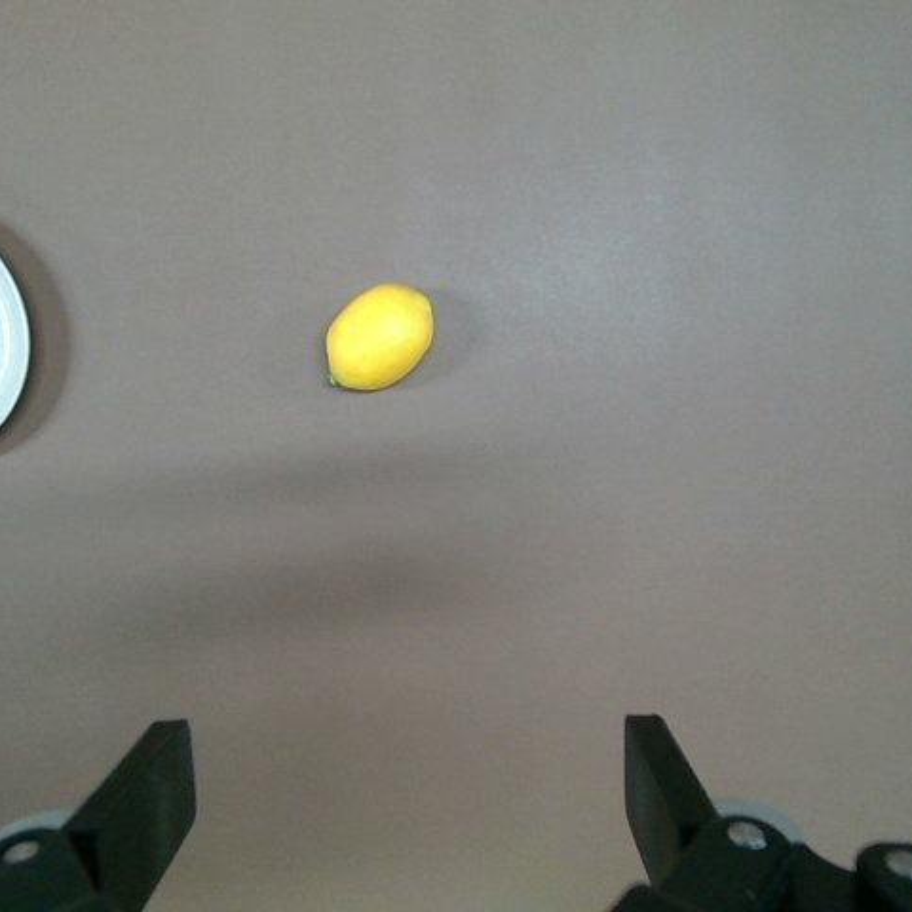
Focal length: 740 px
> Width of the lemon located at (x=380, y=337) greater than 1.3 inches?
Yep.
> distance camera the lemon located at (x=380, y=337)
A rough figure will do.
~20 inches.
